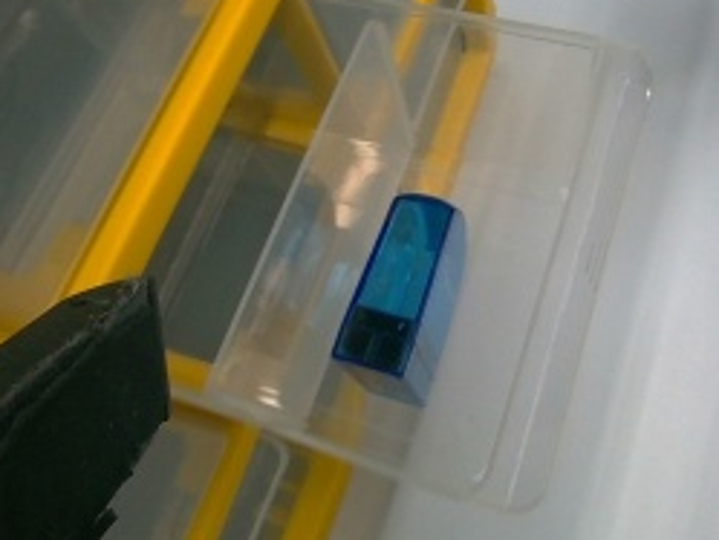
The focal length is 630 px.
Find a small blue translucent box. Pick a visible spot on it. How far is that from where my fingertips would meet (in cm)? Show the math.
Where the fingertips would meet: pixel (469, 298), depth ≈ 11.4 cm
Small blue translucent box: pixel (399, 310), depth ≈ 17.3 cm
Forward = object depth − fingertip depth = 17.3 − 11.4 = 5.9 cm
Right of the fingertips ≈ -1.4 cm
Down from the fingertips ≈ 0.7 cm
Total distance = √(forward² + right² + down²) = √(5.9² + (-1.4)² + 0.7²) = 6.1 cm
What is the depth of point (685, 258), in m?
0.335
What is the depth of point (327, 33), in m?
0.197
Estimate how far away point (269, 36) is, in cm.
21.2
